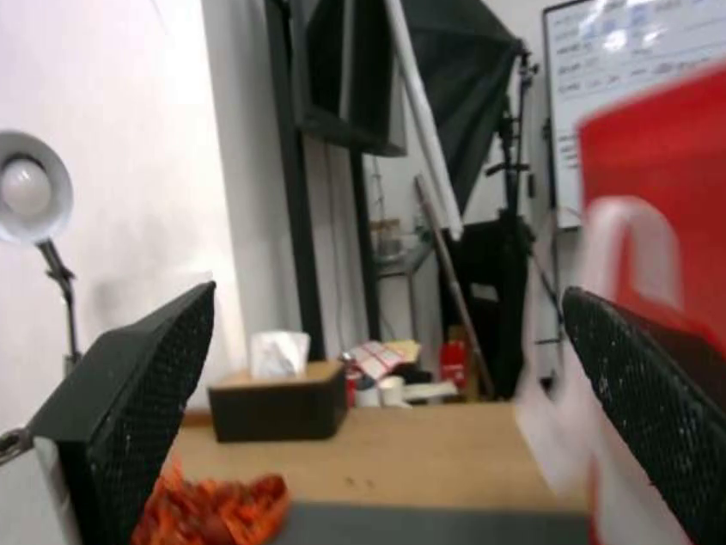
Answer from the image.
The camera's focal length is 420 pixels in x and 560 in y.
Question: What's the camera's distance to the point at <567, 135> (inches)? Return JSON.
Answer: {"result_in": 90.2}

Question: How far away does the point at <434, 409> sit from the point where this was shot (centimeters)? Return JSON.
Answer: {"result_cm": 72.5}

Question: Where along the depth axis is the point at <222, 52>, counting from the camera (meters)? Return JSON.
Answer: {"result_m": 0.811}

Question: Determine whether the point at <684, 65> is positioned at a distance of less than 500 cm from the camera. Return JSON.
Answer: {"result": true}

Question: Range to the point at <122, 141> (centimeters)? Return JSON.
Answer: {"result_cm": 82.9}

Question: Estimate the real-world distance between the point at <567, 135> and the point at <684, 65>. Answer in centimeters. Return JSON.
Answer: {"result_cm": 57.7}

